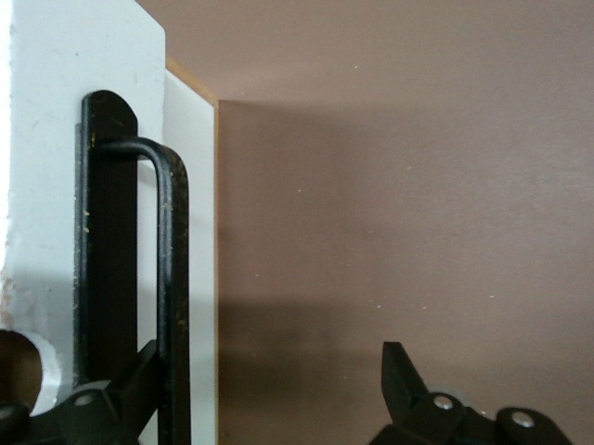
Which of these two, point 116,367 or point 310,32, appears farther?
point 310,32

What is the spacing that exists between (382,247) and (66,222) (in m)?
0.200

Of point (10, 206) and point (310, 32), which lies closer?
point (10, 206)

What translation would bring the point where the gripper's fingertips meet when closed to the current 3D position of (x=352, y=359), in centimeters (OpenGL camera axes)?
(4.9, -3.7, -10.4)

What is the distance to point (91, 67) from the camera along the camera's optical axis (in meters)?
0.154

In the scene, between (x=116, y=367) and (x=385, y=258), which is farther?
(x=385, y=258)

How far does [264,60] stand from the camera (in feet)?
0.985

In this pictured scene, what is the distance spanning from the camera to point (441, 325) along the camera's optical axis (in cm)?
25.4

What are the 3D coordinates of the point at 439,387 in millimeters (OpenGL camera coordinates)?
(97, -112, -248)

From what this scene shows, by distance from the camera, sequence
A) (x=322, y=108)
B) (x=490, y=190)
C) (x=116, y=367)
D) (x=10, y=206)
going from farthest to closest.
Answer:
(x=322, y=108) > (x=490, y=190) > (x=116, y=367) > (x=10, y=206)

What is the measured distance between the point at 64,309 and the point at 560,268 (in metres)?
0.282

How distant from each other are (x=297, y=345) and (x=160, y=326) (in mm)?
161

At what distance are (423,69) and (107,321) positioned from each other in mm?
262

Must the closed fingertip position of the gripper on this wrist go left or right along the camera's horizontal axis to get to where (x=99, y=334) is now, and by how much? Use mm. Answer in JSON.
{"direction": "left", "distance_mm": 71}

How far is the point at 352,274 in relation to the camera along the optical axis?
27.2cm

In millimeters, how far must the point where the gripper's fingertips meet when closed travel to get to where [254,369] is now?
136

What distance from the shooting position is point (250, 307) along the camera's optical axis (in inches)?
11.47

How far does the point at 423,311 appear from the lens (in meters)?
0.257

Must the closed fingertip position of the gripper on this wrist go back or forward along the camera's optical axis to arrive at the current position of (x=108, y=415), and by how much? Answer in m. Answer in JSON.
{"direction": "back", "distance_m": 0.065}

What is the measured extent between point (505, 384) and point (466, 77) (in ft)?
0.711

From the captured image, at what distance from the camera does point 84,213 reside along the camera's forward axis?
0.471 ft

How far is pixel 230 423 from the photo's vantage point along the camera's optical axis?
0.951 ft

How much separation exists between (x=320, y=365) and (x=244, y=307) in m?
0.075

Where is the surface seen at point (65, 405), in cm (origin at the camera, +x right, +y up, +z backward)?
(-6.8, -5.2, -10.3)

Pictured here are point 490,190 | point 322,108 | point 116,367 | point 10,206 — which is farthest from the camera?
point 322,108

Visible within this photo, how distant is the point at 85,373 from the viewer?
137 millimetres

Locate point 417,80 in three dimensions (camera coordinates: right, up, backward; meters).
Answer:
(0.088, 0.110, -0.268)
